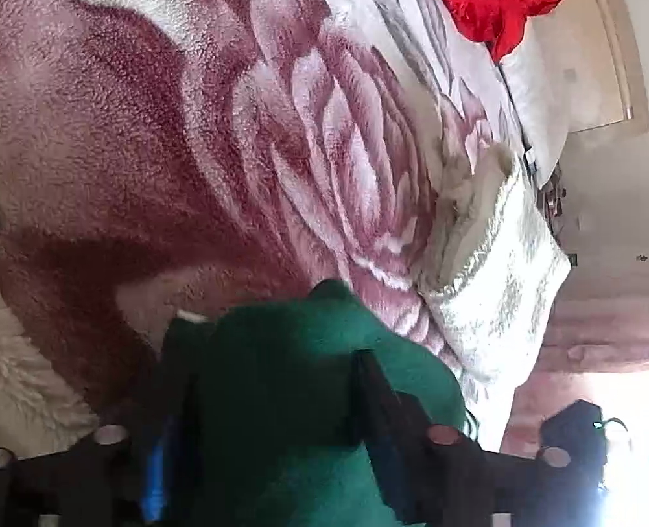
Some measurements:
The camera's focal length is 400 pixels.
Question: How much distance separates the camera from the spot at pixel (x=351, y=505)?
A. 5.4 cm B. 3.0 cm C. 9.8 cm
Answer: C. 9.8 cm

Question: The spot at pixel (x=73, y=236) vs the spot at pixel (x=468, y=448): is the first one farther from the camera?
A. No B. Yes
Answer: B. Yes

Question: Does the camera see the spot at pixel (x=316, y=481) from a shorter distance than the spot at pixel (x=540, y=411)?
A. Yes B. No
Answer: A. Yes

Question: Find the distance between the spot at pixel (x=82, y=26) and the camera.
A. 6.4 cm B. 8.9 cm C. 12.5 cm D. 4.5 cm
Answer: C. 12.5 cm

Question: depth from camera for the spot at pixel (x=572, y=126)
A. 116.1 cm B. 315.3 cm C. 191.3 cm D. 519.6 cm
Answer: A. 116.1 cm

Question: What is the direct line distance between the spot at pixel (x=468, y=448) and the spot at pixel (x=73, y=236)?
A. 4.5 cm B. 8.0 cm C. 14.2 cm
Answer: C. 14.2 cm

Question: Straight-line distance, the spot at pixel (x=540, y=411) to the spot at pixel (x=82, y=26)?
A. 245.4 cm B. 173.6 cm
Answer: B. 173.6 cm

